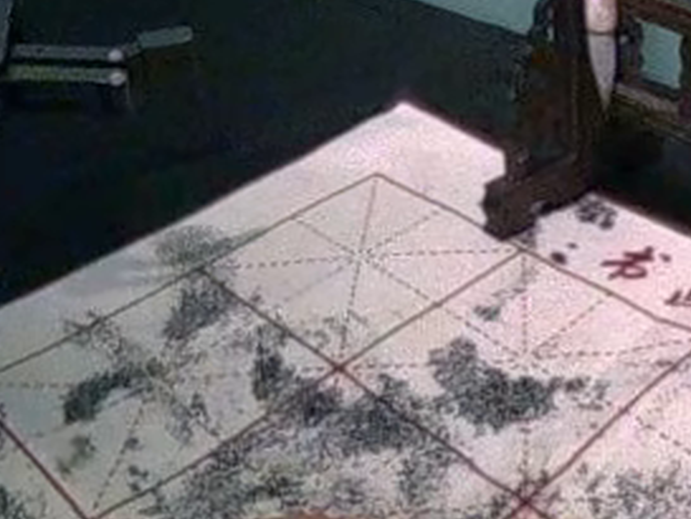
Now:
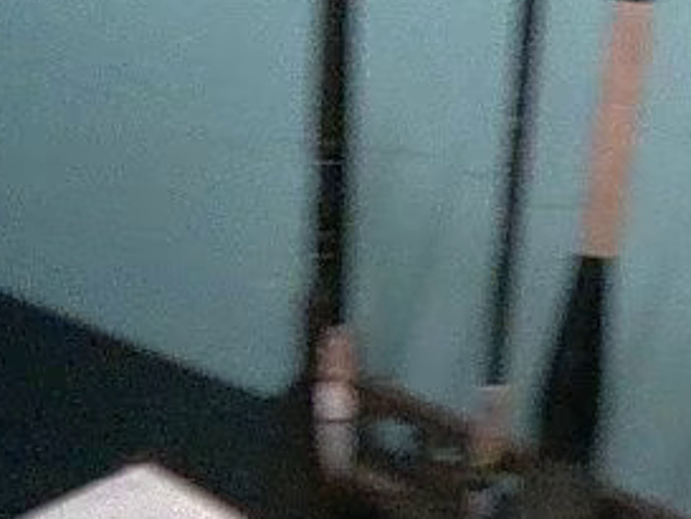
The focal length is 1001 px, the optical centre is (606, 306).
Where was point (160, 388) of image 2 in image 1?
[413, 27]
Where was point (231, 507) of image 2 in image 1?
[494, 141]
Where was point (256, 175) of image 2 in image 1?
out of view
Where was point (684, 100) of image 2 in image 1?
out of view
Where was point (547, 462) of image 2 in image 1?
out of view
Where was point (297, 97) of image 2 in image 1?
out of view
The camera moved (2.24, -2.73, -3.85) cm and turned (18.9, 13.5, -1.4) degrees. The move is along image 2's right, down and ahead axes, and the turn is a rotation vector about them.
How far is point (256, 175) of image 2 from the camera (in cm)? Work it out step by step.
Match in image 1: out of view, so can't triangulate
Estimated depth: about 59.2 cm
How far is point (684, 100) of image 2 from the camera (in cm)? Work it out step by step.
Match in image 1: out of view, so can't triangulate
Estimated depth: about 45.0 cm
